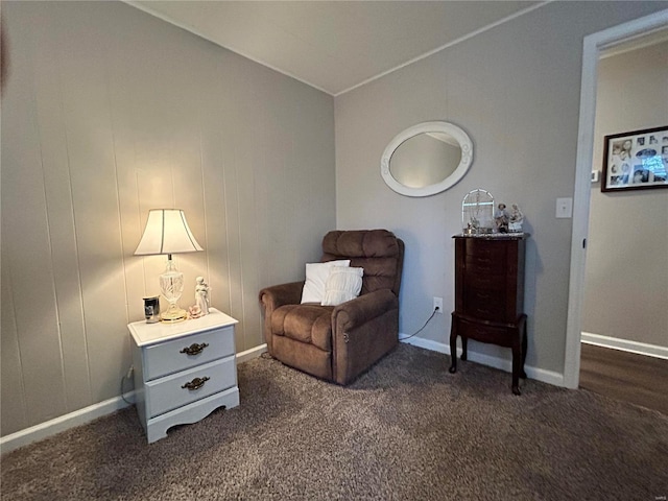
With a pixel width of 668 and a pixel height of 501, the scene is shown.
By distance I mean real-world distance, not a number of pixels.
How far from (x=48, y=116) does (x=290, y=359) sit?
1967 millimetres

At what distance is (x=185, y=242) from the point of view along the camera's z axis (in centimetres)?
169

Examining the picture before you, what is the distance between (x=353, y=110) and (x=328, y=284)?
1725 mm

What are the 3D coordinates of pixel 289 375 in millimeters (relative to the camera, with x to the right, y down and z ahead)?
(-313, 881, 2094)

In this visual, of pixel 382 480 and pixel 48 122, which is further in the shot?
pixel 48 122

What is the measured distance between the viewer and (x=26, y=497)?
118cm

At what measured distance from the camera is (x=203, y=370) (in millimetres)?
1635

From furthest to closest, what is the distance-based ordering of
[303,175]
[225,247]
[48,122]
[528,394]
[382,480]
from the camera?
[303,175]
[225,247]
[528,394]
[48,122]
[382,480]

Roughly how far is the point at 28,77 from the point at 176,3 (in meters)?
0.89

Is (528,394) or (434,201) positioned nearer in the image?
(528,394)

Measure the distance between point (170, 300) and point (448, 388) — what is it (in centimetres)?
179

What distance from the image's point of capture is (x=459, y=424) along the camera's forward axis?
5.06 feet

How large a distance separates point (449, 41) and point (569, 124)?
104cm

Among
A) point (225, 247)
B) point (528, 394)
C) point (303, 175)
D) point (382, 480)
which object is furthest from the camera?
point (303, 175)

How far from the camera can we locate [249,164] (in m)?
2.36

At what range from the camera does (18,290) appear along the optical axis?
1.45 metres

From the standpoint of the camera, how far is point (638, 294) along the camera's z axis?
2.37m

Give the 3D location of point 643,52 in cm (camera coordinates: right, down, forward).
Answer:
(236, -151, 226)

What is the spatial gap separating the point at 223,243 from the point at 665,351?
136 inches

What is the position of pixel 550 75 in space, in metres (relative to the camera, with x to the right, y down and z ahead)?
(1.32, -1.07, 1.81)

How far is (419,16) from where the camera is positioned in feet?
6.24

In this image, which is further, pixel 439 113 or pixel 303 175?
pixel 303 175

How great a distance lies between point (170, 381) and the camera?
153 cm
